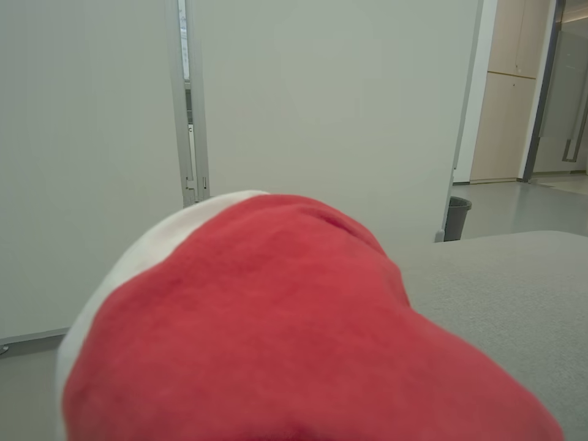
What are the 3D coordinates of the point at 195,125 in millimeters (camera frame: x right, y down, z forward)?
(-278, -270, 833)

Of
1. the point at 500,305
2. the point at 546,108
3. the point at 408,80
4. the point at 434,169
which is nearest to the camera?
the point at 500,305

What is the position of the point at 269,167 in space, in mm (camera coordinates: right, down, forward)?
(-77, -167, 946)

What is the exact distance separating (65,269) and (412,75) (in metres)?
1.244

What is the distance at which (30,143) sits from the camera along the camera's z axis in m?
0.698

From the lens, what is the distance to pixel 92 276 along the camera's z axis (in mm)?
843

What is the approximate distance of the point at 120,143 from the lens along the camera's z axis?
0.776 meters

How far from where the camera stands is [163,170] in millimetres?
837

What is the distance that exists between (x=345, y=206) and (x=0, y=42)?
1.029 metres

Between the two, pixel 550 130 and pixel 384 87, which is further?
pixel 550 130

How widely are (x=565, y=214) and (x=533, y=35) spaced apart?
1.910 m

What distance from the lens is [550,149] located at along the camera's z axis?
342.5 cm

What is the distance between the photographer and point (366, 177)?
3.550ft

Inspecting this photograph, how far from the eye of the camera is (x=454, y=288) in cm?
53.2

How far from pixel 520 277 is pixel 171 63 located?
938 mm

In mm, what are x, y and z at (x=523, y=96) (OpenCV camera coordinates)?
(2403, -1297, 3146)

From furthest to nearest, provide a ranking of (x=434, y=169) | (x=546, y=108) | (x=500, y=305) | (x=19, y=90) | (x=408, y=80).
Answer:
1. (x=546, y=108)
2. (x=434, y=169)
3. (x=408, y=80)
4. (x=19, y=90)
5. (x=500, y=305)

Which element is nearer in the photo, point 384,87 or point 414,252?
point 414,252

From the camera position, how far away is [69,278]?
82.2cm

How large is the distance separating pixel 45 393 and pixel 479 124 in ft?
11.987

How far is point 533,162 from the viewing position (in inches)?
133.20

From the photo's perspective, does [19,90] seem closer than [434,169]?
Yes

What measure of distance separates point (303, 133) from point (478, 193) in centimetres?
263.1
